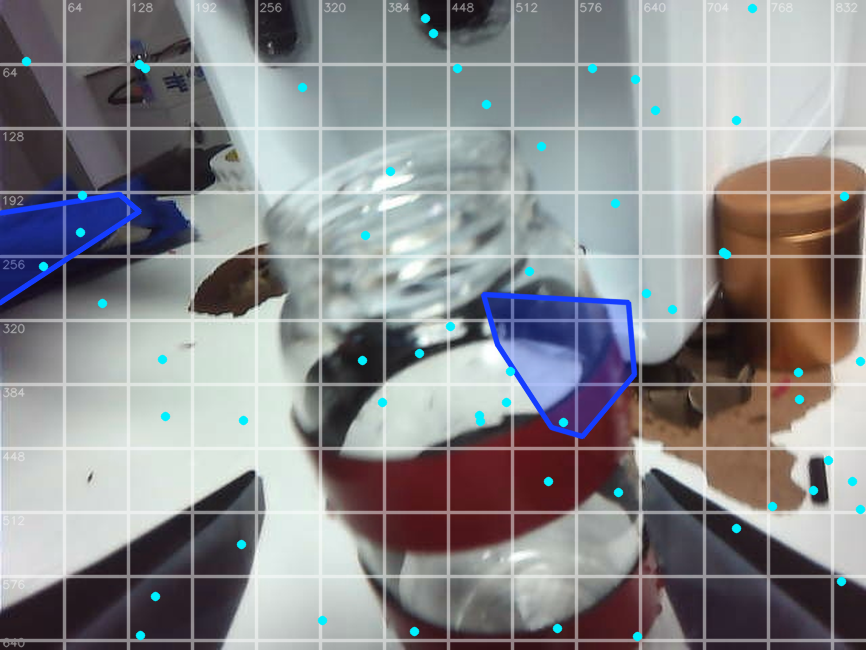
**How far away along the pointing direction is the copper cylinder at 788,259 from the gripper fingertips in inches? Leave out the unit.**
5.2

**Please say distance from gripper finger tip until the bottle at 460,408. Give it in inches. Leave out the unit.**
1.1

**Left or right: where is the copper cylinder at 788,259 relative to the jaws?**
right

